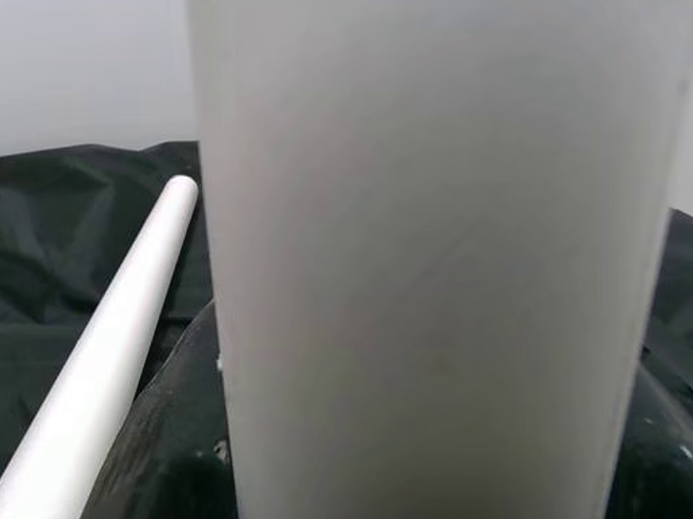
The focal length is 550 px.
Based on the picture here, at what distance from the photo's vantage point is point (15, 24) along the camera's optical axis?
496 mm

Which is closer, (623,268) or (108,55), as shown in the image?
(623,268)

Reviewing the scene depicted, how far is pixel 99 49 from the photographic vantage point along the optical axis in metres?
0.522

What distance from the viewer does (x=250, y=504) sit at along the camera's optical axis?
64mm

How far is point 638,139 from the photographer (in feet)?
0.172

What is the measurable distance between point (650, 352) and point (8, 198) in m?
0.487

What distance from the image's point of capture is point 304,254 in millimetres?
54

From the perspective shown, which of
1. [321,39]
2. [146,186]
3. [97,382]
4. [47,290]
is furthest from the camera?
[146,186]

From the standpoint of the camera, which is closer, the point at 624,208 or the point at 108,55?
the point at 624,208

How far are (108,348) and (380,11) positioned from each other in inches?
9.47

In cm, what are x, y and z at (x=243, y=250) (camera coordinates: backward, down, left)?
(-5.7, -0.1, 1.1)

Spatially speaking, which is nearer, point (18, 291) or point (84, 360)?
point (84, 360)

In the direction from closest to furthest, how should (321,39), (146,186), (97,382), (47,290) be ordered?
(321,39) → (97,382) → (47,290) → (146,186)

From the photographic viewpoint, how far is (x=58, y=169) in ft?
1.654

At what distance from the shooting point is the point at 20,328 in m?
0.301

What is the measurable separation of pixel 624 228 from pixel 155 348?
0.261 meters

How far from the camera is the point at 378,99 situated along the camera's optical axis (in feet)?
0.156

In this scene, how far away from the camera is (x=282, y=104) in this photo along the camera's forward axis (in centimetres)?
4.9

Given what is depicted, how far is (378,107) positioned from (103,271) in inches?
13.71

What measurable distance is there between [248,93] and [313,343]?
0.026 m

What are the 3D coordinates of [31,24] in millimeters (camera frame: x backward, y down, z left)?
(-499, -223, 300)

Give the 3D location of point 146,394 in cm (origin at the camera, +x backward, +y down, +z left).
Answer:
(-6.8, 1.7, 2.5)
